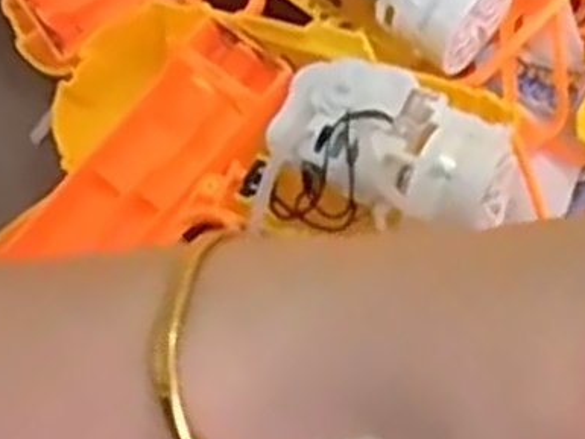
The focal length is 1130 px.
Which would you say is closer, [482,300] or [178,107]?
[482,300]

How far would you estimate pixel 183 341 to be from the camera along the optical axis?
0.754 ft

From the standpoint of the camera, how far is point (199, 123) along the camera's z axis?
34.0 centimetres

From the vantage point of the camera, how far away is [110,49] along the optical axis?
1.147ft

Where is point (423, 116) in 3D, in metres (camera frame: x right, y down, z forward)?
(0.036, -0.029, 0.313)

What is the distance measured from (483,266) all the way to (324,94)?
113 mm

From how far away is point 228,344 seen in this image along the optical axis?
0.23 metres

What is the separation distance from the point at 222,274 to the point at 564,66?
14.9cm

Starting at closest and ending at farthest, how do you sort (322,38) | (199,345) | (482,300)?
(482,300) → (199,345) → (322,38)

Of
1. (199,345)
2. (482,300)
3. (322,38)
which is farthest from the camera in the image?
(322,38)

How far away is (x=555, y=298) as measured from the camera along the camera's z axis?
20.2cm

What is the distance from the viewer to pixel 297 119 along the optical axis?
12.51 inches

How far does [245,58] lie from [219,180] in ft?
0.14

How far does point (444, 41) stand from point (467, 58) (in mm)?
19

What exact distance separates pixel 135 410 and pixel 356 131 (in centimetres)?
11.0

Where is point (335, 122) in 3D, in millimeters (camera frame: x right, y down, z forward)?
(12, -27, 312)

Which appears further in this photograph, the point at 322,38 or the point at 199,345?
the point at 322,38

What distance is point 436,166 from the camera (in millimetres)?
291

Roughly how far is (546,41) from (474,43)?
0.02m

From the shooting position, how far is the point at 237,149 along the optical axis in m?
0.33

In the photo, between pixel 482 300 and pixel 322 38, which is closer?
pixel 482 300

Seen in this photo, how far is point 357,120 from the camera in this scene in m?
0.31

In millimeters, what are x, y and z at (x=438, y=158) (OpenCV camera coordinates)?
(38, -16, 292)
